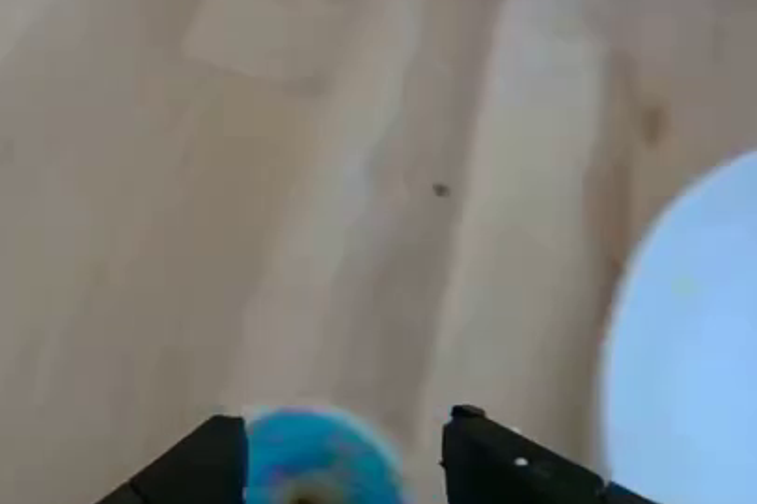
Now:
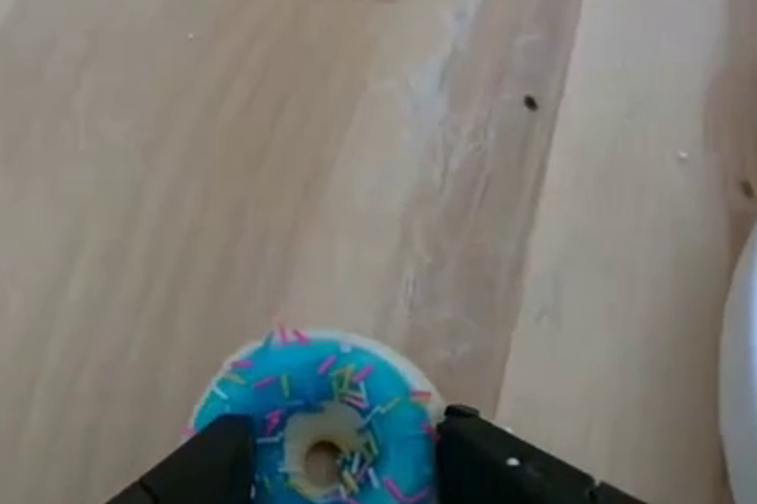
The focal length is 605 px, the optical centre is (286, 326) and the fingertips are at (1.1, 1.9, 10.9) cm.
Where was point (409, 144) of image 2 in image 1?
[340, 226]
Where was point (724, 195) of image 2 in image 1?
[597, 272]
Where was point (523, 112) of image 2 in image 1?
[434, 199]
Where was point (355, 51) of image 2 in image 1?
[296, 143]
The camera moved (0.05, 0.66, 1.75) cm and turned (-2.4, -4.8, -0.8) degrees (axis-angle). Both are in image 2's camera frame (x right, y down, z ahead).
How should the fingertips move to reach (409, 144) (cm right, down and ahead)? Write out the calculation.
Match in image 1: (340, 226)
Lens distortion: small
Corrected for the turn = (340, 226) rotated by (2.4, 4.8, 0.8) degrees = (394, 200)
Disparity in y = 200 - 144 = 56 px
Pixels from centre = 200 - 326 = -126 px
Depth = (focal length * move down - pixels from centre * move ahead) / disparity = (605 * 0.66 - (-126) * 1.75) / 56 = (399.3 - (-220.5)) / 56 = 619.8 / 56 = 11.1 cm
Right of the camera = (x - centre x) * depth / focal length = (409 - 286) * 11.1 / 605 = 2.3 cm
Down from the camera = (y - centre y) * depth / focal length = (144 - 326) * 11.1 / 605 = -3.3 cm
From the fingertips = (right, down, depth) - fingertips = (2.3, -3.3, 11.1) - (1.1, 1.9, 10.9) = (1.2, -5.2, 0.2) cm
Would the fingertips close on that exact spot? no
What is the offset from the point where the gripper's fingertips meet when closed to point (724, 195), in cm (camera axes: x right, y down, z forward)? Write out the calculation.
Match in image 1: (597, 272)
Lens distortion: small
Corrected for the turn = (597, 272) rotated by (2.4, 4.8, 0.8) degrees = (667, 248)
Disparity in x = 667 - 724 = -57 px
Pixels from centre = 667 - 286 = 381 px
Depth = (focal length * move right - pixels from centre * move ahead) / disparity = (605 * 0.05 - 381 * 1.75) / (-57) = (30.25 - 666.75) / (-57) = -636.5 / (-57) = 11.2 cm
Right of the camera = (x - centre x) * depth / focal length = (724 - 286) * 11.2 / 605 = 8.1 cm
Down from the camera = (y - centre y) * depth / focal length = (195 - 326) * 11.2 / 605 = -2.4 cm
From the fingertips = (right, down, depth) - fingertips = (8.1, -2.4, 11.2) - (1.1, 1.9, 10.9) = (7.0, -4.3, 0.3) cm
Would the fingertips close on that exact spot? no
